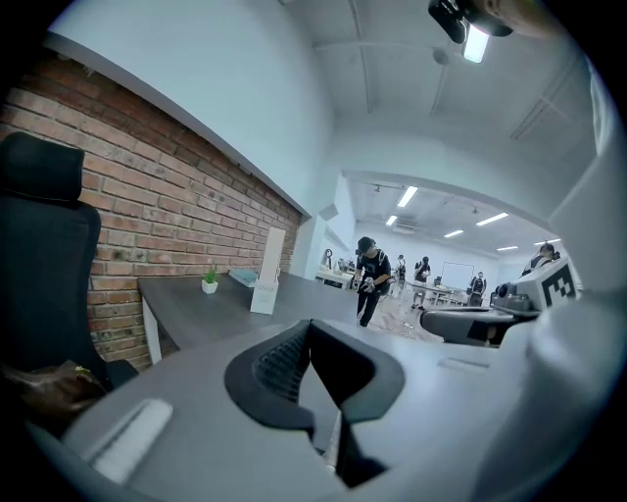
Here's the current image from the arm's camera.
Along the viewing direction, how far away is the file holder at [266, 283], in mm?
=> About 520 millimetres.
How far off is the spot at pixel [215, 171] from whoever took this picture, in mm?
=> About 647 millimetres.
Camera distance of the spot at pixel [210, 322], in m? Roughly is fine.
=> About 0.36 metres.
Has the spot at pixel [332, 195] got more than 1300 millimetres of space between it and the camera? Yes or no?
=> Yes.
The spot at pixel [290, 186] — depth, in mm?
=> About 1141 millimetres.
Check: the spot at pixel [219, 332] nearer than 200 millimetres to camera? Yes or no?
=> No.
